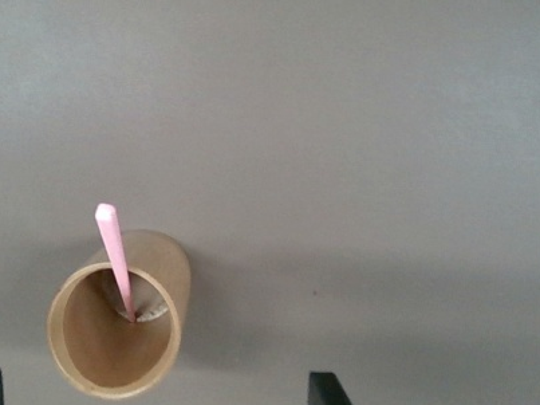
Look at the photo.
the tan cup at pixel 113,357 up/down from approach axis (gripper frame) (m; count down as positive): 0.072
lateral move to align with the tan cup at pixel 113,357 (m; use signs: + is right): -0.043
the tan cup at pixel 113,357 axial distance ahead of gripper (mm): 181
